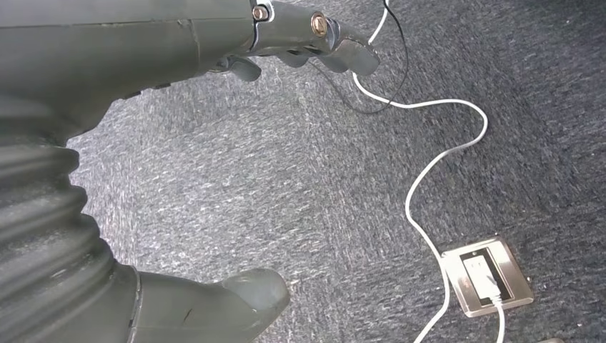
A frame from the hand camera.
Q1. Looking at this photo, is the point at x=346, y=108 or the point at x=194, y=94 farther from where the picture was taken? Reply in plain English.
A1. That would be the point at x=194, y=94.

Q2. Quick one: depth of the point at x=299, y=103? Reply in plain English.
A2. It's roughly 765 millimetres from the lens.

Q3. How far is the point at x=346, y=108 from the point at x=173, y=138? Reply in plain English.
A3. Roughly 485 millimetres.

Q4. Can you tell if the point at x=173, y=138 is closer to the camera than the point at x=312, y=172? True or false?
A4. false

